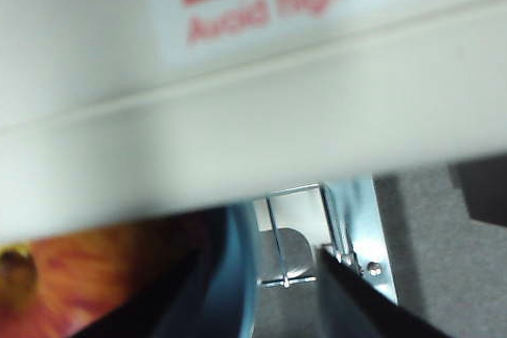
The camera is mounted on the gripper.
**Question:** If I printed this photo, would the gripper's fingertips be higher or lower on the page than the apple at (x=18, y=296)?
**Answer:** higher

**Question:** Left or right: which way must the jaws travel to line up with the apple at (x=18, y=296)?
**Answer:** left

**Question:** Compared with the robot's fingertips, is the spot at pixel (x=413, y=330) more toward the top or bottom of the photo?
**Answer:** bottom

